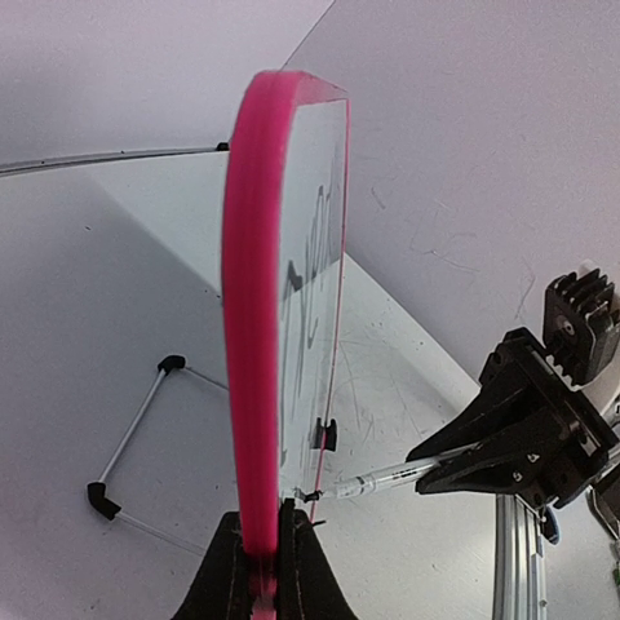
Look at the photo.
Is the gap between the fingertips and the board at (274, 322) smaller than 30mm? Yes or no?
No.
